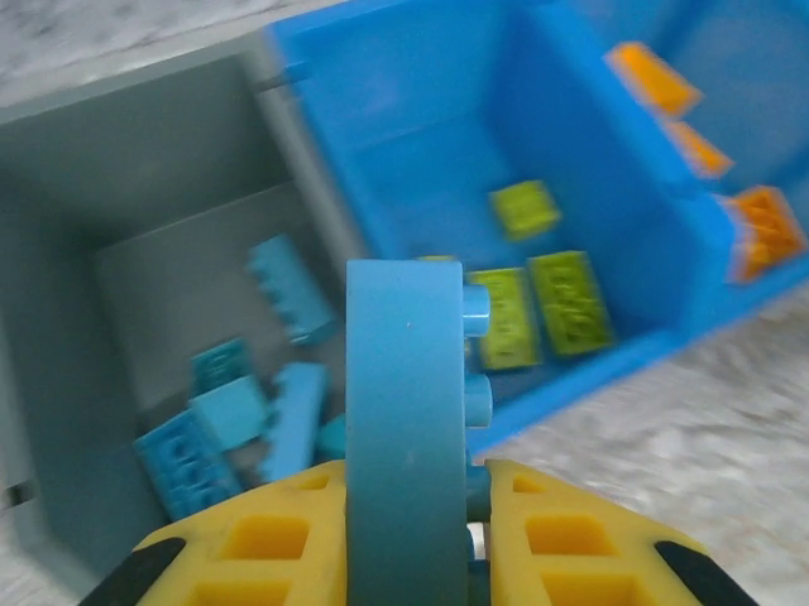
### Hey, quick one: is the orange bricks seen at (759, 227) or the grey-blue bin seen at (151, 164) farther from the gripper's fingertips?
the orange bricks

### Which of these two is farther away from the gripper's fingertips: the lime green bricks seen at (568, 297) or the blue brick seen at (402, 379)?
the lime green bricks

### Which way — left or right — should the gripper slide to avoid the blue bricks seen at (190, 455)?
right

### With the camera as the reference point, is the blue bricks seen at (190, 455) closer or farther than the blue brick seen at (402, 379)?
farther

